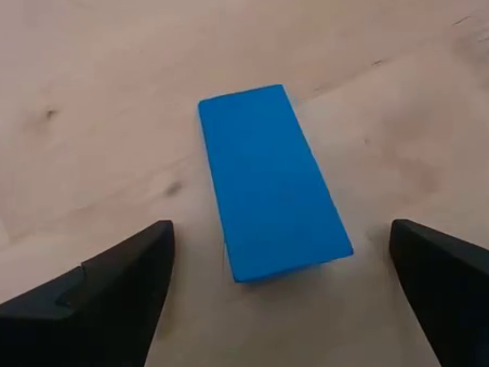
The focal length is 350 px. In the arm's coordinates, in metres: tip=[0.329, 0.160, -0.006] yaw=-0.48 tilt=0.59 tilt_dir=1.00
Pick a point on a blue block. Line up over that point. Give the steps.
Blue block: at (268, 181)
Where the gripper would land: (278, 240)
Offset right in the image ≈ -0.005 m
Offset up in the image ≈ 0.014 m
Image right, in the arm's axes = (cos(yaw), sin(yaw)) = (cos(-0.48), sin(-0.48)) = (0.887, -0.462)
Image up, in the arm's axes = (-sin(yaw), cos(yaw)) = (0.462, 0.887)
Move = offset right × image right + offset up × image up = -0.005 × (0.887, -0.462) + 0.014 × (0.462, 0.887) = (0.002, 0.015) m
Goal = tip + move = (0.329, 0.160) + (0.002, 0.015) = (0.331, 0.175) m
Length of the move = √(0.002² + 0.015²) = 0.015 m
Lined up already (within 0.02 m)? 0.015 < 0.02, so yes
